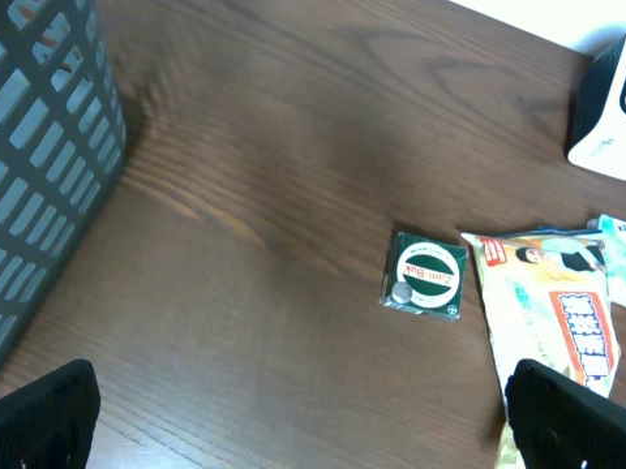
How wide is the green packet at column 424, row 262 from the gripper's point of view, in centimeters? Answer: 6.4
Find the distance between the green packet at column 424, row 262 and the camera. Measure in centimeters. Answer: 35.9
